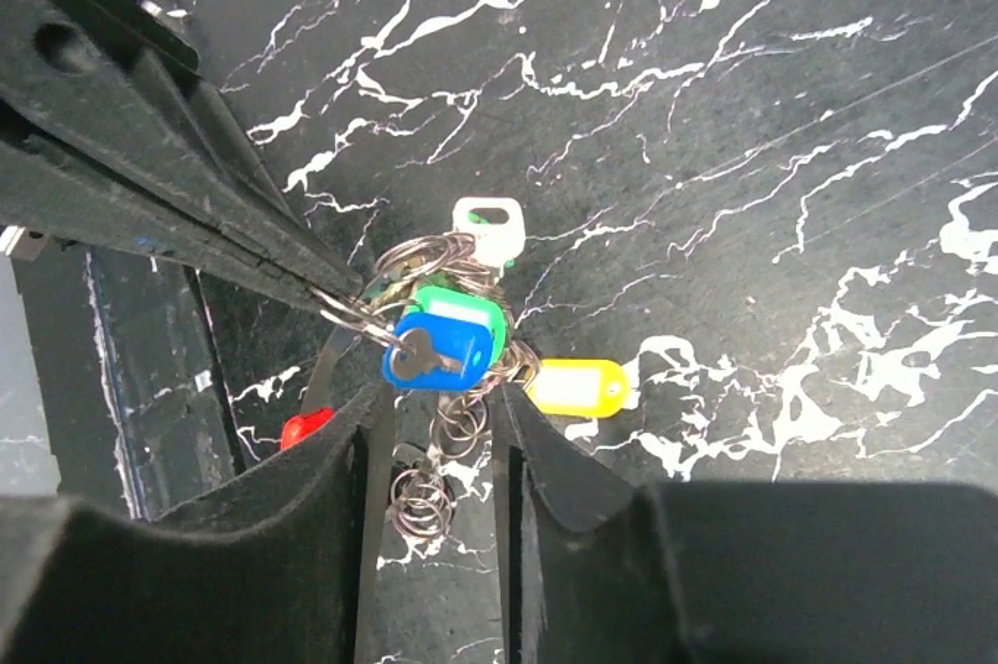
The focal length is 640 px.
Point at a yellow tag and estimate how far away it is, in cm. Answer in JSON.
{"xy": [581, 386], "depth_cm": 24.2}
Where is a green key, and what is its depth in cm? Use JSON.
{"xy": [451, 304], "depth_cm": 17.9}
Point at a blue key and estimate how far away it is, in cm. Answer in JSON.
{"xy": [447, 363], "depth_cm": 18.1}
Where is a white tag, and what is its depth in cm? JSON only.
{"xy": [499, 236], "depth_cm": 20.6}
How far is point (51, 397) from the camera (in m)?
0.367
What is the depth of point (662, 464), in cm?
24.5
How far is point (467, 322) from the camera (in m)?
0.180
